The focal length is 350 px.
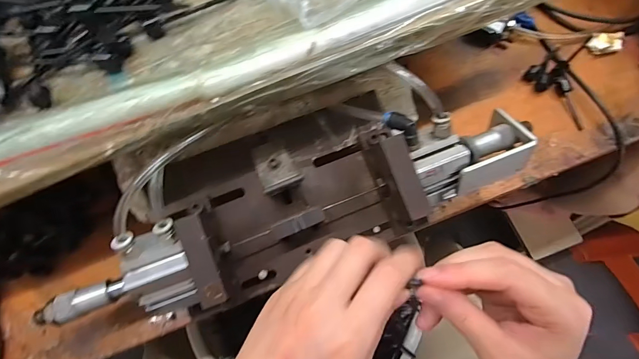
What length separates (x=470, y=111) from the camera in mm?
420

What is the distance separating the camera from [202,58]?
0.911ft

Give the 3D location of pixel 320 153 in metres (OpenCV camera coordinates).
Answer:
(0.001, -0.026, 0.351)

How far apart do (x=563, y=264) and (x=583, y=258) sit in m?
0.057

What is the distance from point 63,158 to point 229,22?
0.166 meters

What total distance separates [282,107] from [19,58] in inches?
8.65

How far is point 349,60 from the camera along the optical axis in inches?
11.00

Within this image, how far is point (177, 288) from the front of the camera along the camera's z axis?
279 millimetres

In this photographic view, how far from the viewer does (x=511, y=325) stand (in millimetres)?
204

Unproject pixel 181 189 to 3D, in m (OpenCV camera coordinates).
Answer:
(-0.138, 0.010, 0.350)

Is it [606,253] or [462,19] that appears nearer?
[462,19]

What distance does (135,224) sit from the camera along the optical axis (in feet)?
0.884

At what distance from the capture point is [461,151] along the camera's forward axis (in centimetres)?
29.9

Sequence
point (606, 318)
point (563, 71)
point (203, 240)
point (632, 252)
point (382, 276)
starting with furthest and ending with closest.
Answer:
point (606, 318)
point (632, 252)
point (563, 71)
point (203, 240)
point (382, 276)

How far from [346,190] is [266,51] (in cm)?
15.2

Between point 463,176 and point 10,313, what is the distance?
454 mm

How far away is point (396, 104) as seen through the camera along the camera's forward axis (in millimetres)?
377

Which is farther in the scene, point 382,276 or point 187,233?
point 187,233

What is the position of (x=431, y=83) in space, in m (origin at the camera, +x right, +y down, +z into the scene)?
(0.137, -0.117, 0.432)

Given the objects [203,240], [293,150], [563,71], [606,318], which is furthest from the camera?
[606,318]

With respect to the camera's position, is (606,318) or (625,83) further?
(606,318)

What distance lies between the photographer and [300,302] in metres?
0.191

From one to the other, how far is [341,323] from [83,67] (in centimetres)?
27.8
